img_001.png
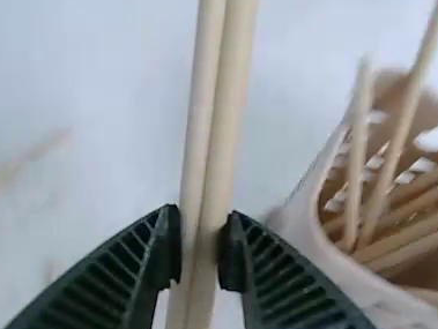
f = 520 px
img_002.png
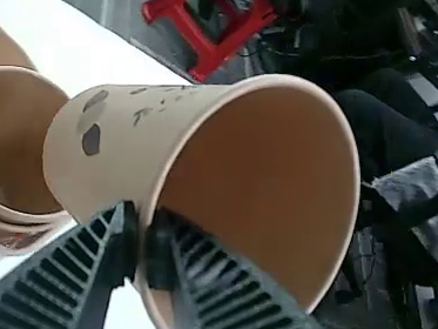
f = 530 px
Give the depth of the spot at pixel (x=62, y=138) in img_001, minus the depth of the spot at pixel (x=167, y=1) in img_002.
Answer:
-149.9 cm
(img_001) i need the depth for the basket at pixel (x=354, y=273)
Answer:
17.7 cm
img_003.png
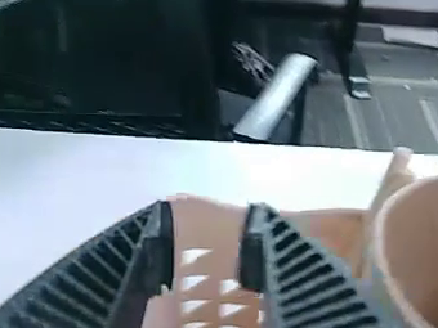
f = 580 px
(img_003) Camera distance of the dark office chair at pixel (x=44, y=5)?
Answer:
50.9 cm
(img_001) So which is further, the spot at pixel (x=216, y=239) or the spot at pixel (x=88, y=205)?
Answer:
The spot at pixel (x=88, y=205)
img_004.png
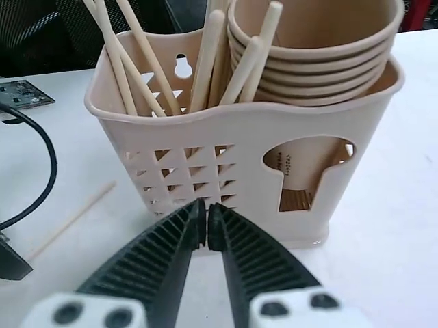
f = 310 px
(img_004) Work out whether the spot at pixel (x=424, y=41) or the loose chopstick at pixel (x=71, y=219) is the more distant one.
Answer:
The spot at pixel (x=424, y=41)
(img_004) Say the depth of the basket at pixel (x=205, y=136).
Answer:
14.9 cm
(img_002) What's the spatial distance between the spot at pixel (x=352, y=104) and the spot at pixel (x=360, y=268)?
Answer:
98.6 cm
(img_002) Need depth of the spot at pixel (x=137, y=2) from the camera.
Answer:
189.3 cm
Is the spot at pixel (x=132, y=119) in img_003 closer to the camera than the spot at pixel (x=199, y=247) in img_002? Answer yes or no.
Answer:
No
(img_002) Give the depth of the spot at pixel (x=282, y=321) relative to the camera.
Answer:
9.2 cm
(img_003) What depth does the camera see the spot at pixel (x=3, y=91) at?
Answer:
65.5 cm
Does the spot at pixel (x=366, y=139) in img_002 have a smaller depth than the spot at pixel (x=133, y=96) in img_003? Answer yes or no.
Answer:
No
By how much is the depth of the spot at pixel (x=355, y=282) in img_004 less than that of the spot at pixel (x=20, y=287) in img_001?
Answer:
6.5 cm
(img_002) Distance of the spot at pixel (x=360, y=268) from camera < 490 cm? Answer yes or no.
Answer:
Yes
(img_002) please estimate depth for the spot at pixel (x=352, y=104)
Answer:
166.3 cm
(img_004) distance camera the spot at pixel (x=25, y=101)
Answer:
41.2 cm
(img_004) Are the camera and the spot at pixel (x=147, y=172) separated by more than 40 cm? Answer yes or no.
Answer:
No
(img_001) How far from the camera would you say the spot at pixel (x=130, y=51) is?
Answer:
38.8 cm
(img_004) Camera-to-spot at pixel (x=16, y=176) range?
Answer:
33.7 cm
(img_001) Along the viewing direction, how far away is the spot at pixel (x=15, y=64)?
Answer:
37.1 cm
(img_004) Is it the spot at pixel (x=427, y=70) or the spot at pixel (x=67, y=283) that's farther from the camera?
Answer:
The spot at pixel (x=427, y=70)
